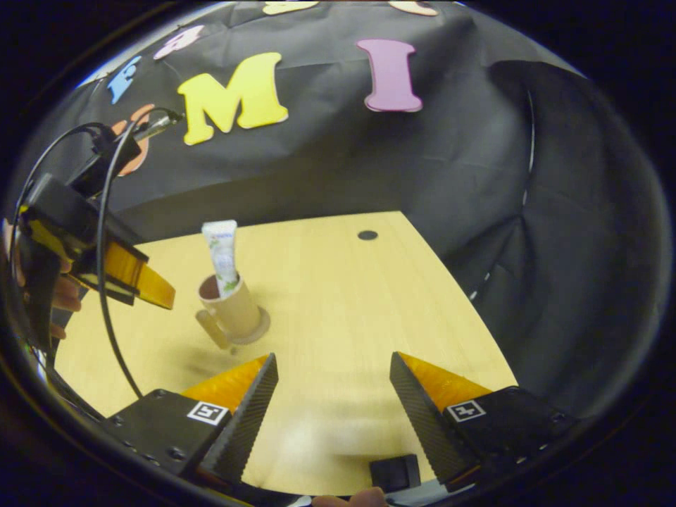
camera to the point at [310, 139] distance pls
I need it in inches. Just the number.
22.2
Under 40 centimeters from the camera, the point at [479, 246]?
no
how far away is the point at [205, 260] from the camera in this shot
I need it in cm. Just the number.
56.5
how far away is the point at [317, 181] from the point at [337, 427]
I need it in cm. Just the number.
66.4
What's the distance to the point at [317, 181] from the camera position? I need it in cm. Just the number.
64.5
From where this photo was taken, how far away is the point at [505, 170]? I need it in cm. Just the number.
56.7
